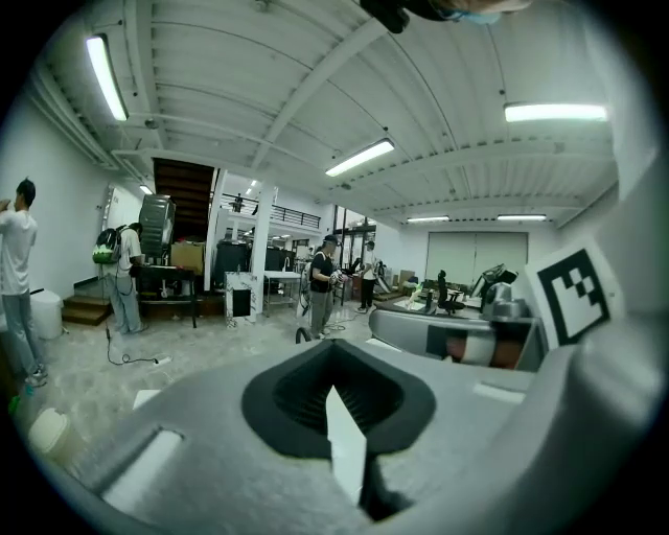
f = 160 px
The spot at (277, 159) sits 2.47 metres from the camera.
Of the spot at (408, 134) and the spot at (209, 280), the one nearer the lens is the spot at (408, 134).
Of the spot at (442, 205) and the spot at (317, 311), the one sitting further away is the spot at (442, 205).
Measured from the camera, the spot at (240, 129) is 1.62 metres away.
